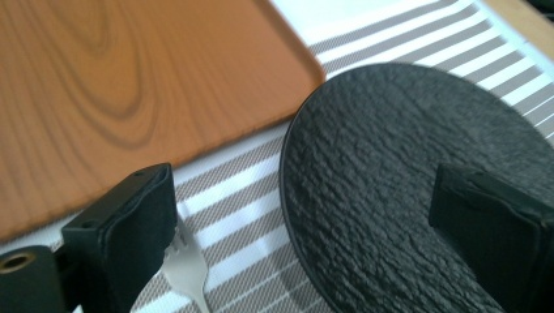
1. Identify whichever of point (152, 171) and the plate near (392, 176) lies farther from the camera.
the plate near (392, 176)
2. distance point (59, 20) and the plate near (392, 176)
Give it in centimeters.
about 29.0 cm
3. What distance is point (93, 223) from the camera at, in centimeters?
about 6.1 cm
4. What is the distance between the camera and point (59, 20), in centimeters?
about 23.0 cm
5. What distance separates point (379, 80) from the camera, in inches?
about 8.7 in
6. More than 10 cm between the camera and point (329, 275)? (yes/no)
yes
